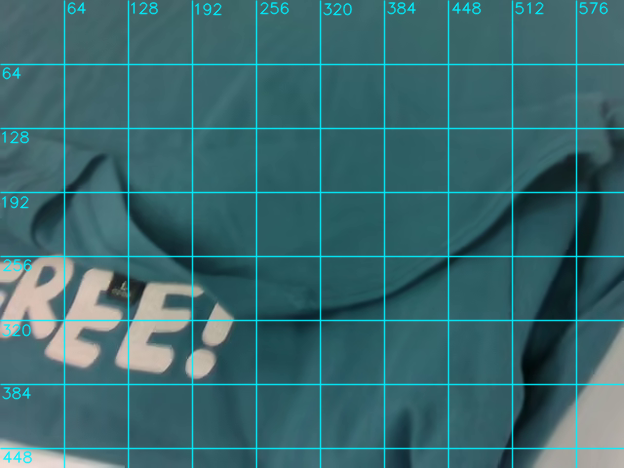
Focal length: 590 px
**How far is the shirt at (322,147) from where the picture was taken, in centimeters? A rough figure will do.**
Estimated at 31 cm.

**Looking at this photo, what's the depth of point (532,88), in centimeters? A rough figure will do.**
29 cm from the camera.

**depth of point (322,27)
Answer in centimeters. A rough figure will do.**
Approximately 36 cm.

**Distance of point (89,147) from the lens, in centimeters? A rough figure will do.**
Its depth is about 37 cm.

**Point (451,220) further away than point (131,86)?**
no

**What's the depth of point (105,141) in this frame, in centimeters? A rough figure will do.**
Roughly 37 cm from the viewpoint.

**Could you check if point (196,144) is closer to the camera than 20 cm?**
no

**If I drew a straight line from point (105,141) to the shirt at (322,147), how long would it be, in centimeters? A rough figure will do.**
Straight line: 15 cm.

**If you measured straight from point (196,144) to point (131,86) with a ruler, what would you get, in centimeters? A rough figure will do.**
Around 8 cm, point to point.

